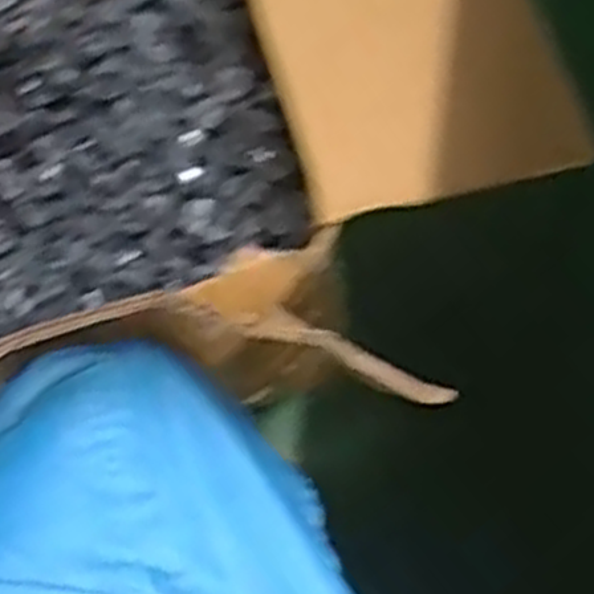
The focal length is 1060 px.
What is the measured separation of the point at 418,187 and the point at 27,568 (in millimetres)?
348

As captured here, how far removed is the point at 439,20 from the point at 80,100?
360 mm

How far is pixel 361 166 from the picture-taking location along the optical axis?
67.4cm

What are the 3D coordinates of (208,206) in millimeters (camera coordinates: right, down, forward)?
(-74, -76, 877)

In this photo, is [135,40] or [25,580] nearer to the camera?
[25,580]

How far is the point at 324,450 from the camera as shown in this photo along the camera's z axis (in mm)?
1049

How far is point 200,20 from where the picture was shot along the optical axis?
865mm

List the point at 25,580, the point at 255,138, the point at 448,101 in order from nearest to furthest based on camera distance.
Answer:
the point at 25,580, the point at 448,101, the point at 255,138

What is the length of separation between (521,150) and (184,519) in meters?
0.348

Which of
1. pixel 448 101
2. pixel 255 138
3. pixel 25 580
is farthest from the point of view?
pixel 255 138

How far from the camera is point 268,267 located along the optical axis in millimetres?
672

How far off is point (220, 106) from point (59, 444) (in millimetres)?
421

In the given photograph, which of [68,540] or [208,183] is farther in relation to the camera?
[208,183]

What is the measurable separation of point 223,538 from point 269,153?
16.24 inches

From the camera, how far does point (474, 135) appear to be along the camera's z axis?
2.301 ft

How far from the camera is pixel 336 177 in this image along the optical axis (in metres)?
0.669

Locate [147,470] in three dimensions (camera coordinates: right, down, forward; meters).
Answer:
(-0.073, 0.084, 0.513)

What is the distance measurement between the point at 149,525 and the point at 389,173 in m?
0.288

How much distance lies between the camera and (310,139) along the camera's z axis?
0.676 m

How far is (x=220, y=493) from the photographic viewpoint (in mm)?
527

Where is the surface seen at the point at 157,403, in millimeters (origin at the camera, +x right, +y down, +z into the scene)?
(-72, 55, 541)

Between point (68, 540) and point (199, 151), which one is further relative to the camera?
point (199, 151)

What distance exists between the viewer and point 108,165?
911 millimetres
